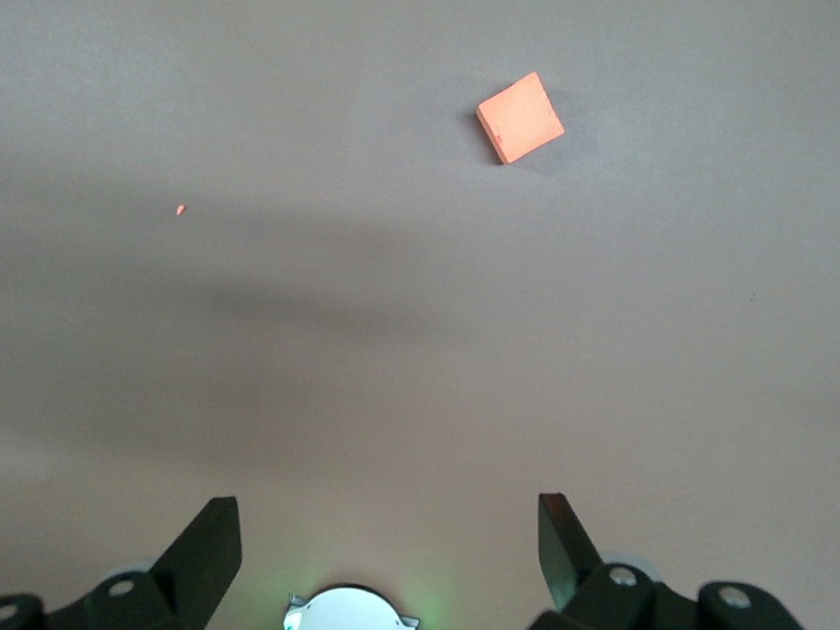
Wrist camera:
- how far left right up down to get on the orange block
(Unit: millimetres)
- 110 mm to the right and 212 mm up
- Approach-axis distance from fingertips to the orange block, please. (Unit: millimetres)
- around 361 mm
